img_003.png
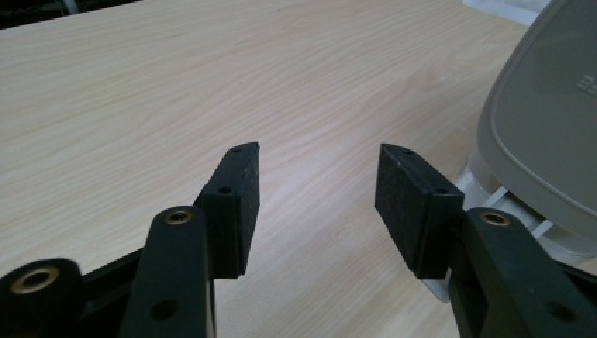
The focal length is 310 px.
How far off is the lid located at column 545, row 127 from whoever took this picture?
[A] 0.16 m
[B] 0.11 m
B
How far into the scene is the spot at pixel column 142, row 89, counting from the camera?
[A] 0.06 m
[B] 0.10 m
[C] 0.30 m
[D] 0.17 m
C
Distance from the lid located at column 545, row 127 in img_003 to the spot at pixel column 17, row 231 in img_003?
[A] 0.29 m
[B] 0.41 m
A
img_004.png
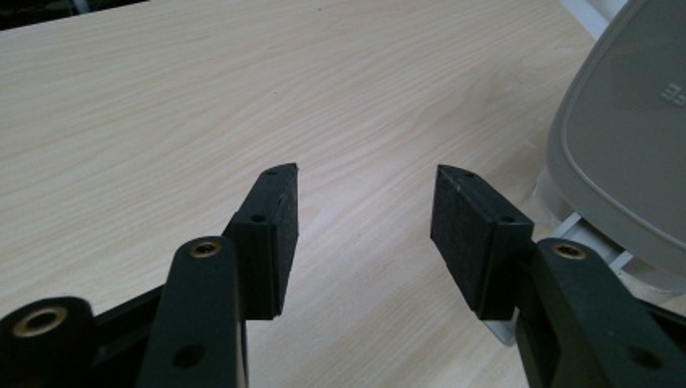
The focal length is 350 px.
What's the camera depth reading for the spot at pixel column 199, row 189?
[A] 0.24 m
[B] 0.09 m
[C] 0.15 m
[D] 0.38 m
A
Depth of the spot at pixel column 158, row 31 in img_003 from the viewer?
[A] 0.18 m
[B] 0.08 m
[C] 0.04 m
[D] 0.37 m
D
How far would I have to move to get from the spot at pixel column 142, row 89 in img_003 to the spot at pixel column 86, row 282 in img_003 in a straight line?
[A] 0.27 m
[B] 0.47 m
A
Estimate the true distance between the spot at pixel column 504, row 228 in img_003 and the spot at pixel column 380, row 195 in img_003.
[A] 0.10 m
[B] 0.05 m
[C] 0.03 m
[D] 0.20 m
B
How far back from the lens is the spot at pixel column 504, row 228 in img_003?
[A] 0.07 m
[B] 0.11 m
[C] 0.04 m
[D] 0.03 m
A
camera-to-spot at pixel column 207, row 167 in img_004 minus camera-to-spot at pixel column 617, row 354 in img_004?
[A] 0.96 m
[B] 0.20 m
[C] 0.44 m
B
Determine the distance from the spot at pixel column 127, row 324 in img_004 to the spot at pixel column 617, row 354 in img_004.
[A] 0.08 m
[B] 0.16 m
A
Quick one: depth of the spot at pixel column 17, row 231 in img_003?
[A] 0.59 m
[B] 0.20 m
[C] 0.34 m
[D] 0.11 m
B
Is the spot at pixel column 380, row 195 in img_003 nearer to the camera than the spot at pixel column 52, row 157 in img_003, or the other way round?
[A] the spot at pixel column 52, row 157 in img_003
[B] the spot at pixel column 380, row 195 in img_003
B
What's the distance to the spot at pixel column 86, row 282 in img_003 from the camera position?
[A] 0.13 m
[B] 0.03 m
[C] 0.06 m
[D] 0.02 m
C
